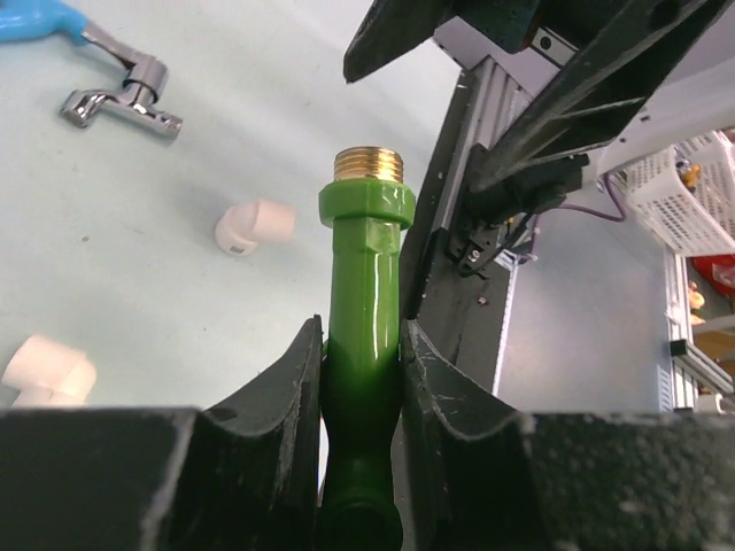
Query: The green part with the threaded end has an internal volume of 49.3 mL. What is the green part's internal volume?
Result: 49.3 mL
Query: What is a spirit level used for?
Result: It is used to check whether a surface is horizontal or vertical.
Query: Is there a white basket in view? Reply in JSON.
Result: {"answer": "yes"}
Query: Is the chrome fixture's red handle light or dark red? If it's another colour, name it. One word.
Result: Blue
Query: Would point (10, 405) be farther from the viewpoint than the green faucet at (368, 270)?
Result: yes
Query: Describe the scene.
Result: Black gripper fingers hold a glossy green part with a brass threaded end above a pale surface. White pipe fittings and a chrome fixture with a blue handle lie on the surface. On the right are a metal frame, a cable and a white plastic basket.
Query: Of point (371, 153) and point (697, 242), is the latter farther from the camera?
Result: yes
